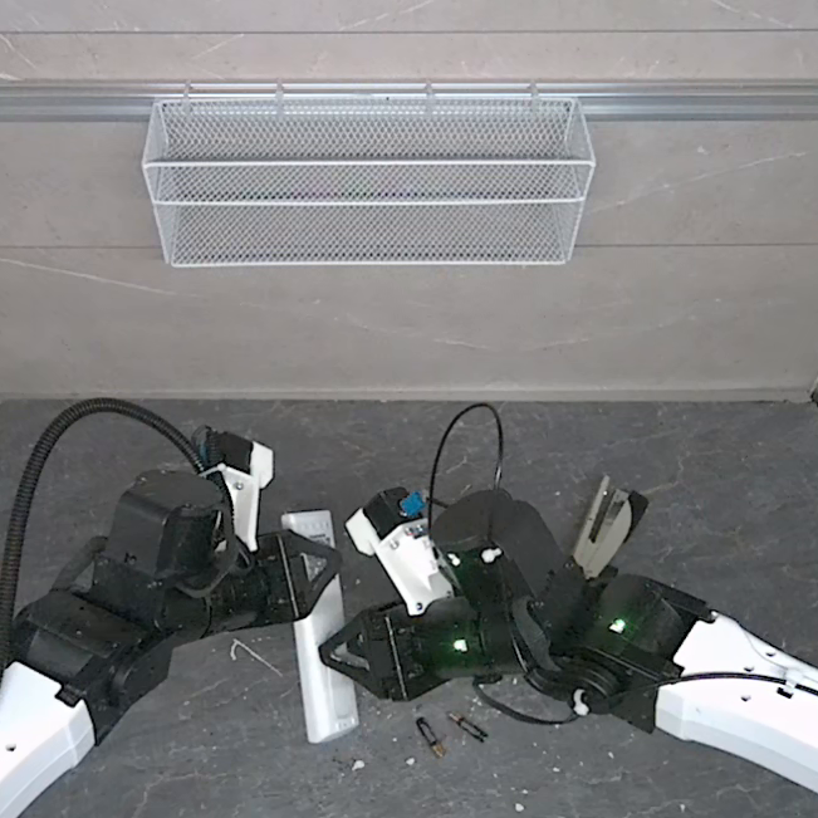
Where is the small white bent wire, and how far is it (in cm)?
(236, 642), 99.9 cm
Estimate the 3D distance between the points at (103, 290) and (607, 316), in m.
0.634
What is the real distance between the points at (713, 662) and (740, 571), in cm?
60.0
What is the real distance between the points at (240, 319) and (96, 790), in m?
0.586
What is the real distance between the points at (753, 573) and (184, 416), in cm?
73.1
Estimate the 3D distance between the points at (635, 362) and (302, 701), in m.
0.735
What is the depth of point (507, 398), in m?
1.238
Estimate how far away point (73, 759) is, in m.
0.520
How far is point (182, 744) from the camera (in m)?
0.927
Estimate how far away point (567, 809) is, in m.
0.884
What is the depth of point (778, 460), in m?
1.164
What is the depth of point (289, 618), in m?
0.654
